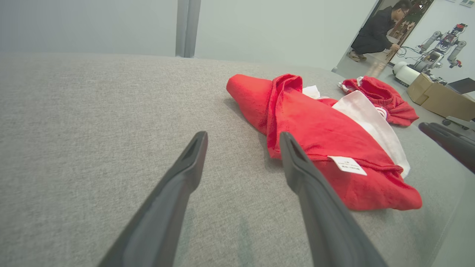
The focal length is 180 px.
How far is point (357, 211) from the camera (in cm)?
19.5
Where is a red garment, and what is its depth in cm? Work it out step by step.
Pixel: (279, 110)
Edges: (229, 79), (420, 206)
Apparent span = sqrt((420 - 229)^2 + (206 - 79)^2) = 229 px
Physical span: about 25.6 cm
Depth = focal length * physical span / apparent span = 180 * 25.6 / 229 = 20.1 cm
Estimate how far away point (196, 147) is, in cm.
9.1
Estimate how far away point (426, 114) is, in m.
1.734
